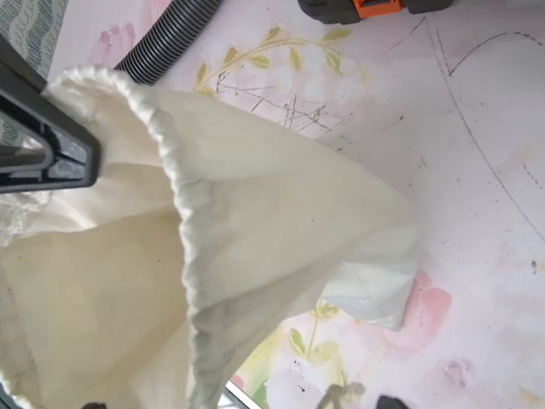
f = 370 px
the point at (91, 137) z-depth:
4.3 inches
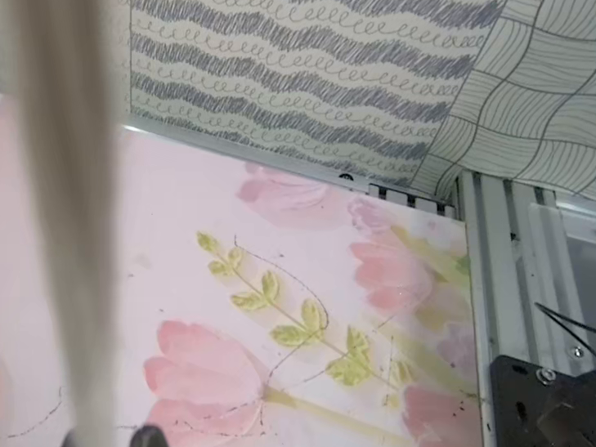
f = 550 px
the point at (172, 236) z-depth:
21.8 inches
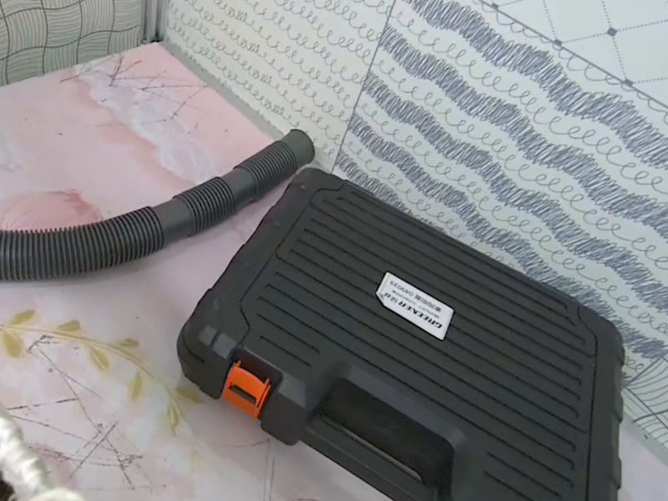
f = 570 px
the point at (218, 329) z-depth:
18.1 inches
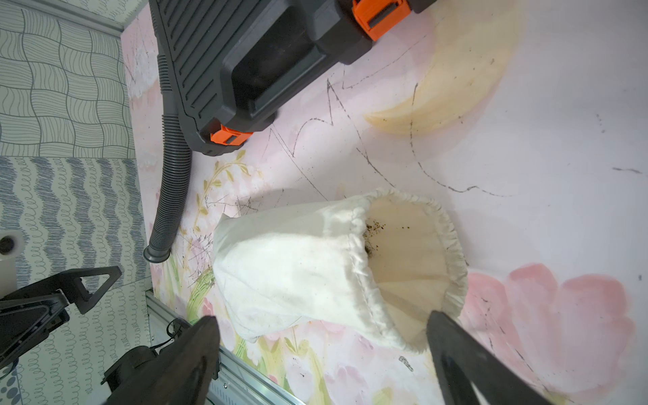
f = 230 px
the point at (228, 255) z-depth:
9.7 inches
